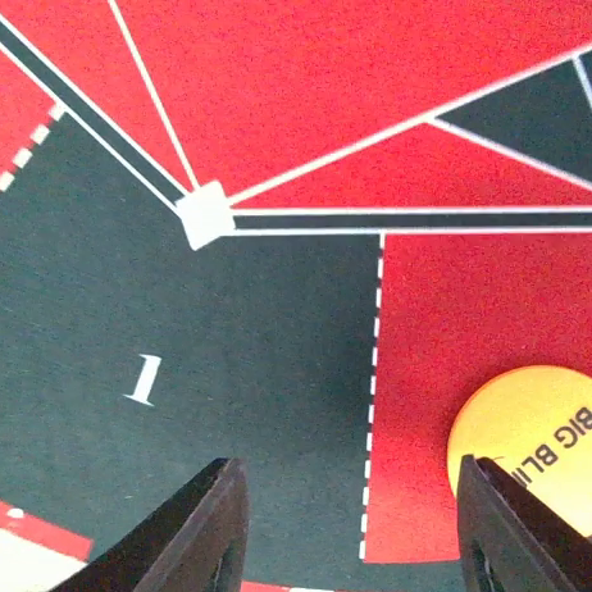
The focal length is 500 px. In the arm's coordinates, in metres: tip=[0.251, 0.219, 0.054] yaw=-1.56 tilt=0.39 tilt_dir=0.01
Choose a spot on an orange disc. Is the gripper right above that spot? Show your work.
Orange disc: pixel (542, 449)
Spot straight below the gripper: (351, 432)
Error right in the image ≈ 0.049 m
Error up in the image ≈ -0.004 m
Image right, in the arm's axes = (cos(yaw), sin(yaw)) = (cos(-1.56), sin(-1.56)) = (0.011, -1.000)
Image up, in the arm's axes = (-sin(yaw), cos(yaw)) = (1.000, 0.011)
Move = error right × image right + error up × image up = 0.049 × (0.011, -1.000) + (-0.004) × (1.000, 0.011) = (-0.003, -0.049) m
Target = tip + move = (0.251, 0.219) + (-0.003, -0.049) = (0.248, 0.170) m
Length of the move = √((-0.003)² + (-0.049)²) = 0.049 m
Lined up (within 0.02 m)? 0.049 ≥ 0.02, so no
